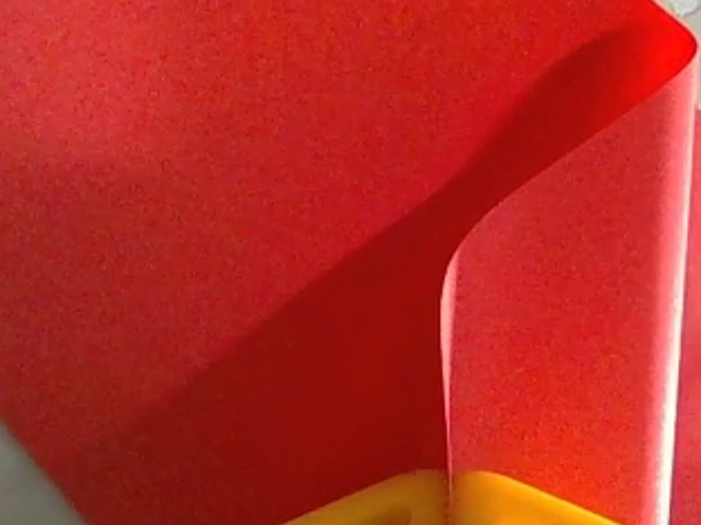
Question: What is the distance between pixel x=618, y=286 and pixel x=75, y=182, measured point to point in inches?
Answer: 2.7

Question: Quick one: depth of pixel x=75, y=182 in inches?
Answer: 3.3

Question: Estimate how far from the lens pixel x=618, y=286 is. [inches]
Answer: 4.5

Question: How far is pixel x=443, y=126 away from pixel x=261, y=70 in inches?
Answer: 0.9

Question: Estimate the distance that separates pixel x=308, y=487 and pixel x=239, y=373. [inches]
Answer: 0.6

